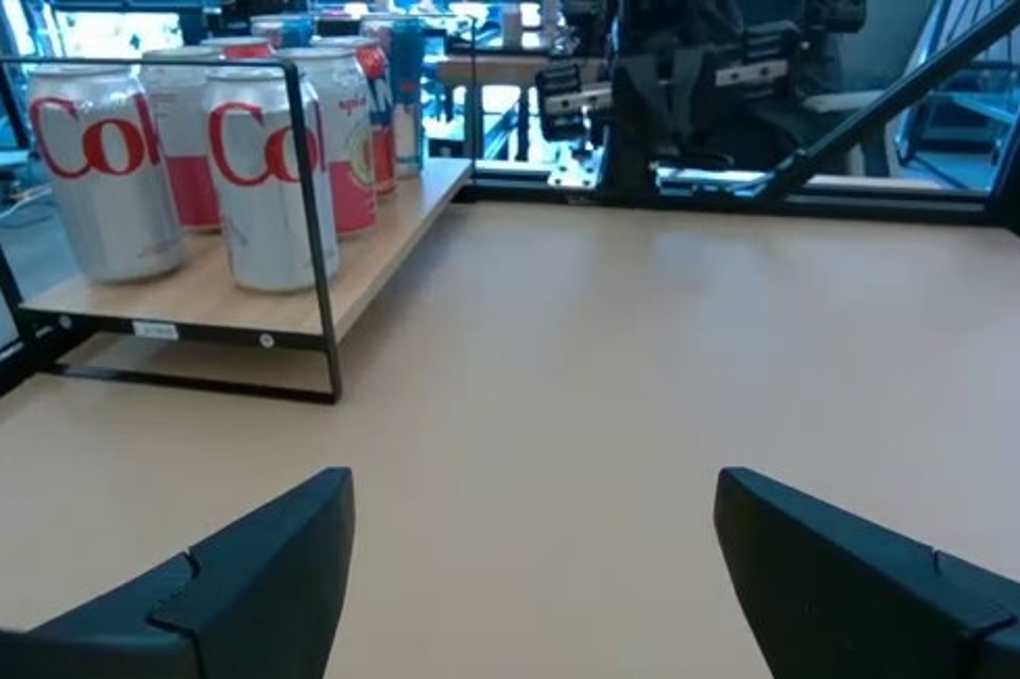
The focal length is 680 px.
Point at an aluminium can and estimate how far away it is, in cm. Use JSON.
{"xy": [90, 117], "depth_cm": 36.7}
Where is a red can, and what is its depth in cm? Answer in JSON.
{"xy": [365, 44], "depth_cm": 48.2}
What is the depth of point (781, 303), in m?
0.519
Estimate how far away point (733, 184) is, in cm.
73.1
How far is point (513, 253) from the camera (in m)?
0.612
